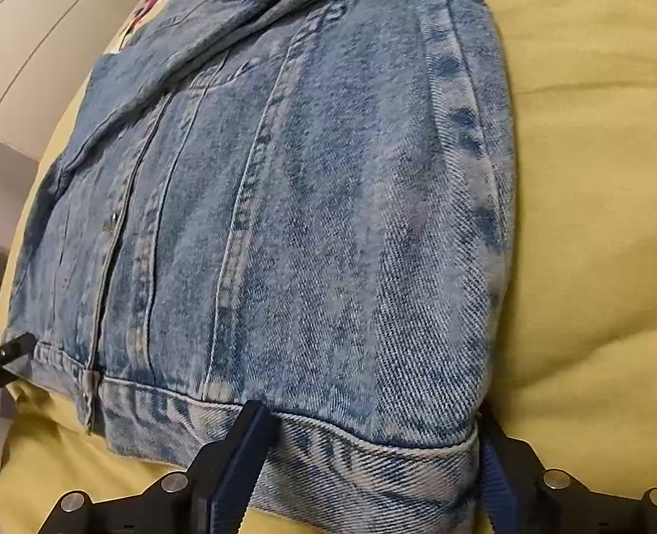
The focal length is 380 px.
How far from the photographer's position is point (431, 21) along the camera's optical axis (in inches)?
4.68

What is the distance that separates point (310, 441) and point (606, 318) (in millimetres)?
87

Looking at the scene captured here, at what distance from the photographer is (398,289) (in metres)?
0.094

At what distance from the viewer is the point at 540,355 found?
0.278ft

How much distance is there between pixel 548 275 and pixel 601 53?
3.43 inches

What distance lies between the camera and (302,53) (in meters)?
0.161

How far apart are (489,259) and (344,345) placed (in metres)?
0.045

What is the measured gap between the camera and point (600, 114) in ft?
0.288

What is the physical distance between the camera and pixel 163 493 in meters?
0.068

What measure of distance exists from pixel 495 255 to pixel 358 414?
0.050 meters

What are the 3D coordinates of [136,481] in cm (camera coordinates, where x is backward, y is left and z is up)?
(-18.1, 12.1, -12.5)

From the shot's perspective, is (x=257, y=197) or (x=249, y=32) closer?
(x=257, y=197)

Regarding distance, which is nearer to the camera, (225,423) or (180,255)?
(225,423)

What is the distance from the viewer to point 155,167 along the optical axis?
0.204 m

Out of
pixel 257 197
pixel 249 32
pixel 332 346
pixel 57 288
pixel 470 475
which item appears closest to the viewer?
pixel 470 475

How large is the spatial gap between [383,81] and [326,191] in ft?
0.151

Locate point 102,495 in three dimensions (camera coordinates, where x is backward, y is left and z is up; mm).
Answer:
(-219, 187, -173)

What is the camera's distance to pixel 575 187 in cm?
8.8

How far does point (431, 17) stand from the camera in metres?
0.120

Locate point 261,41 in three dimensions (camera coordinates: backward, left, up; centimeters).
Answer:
(-19.2, 4.2, 13.4)

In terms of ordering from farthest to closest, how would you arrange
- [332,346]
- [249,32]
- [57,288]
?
[57,288] → [249,32] → [332,346]

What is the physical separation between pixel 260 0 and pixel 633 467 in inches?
10.69

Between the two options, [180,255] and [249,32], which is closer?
[180,255]
